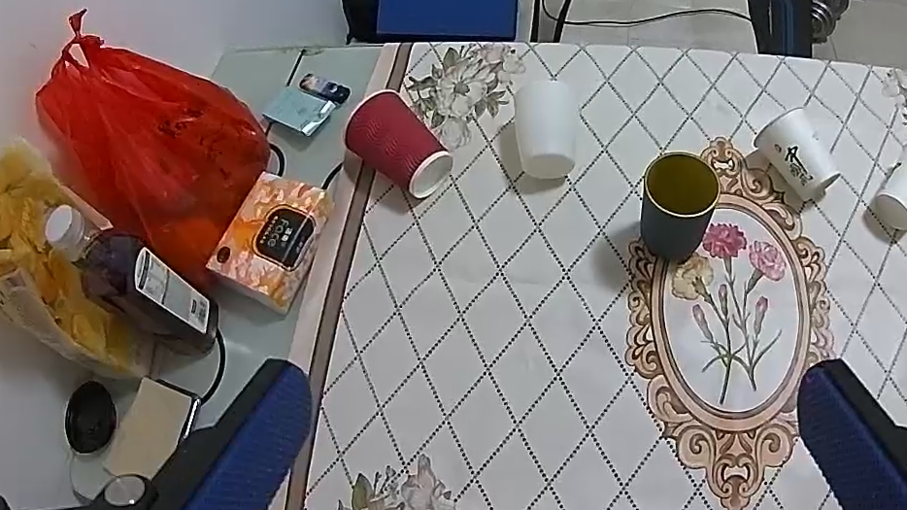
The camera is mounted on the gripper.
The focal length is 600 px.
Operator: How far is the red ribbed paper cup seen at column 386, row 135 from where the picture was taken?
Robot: 569 mm
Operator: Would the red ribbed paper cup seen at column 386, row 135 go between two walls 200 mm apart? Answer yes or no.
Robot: yes
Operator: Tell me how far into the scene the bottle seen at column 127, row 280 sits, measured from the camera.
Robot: 405 mm
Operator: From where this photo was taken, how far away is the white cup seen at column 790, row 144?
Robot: 569 mm
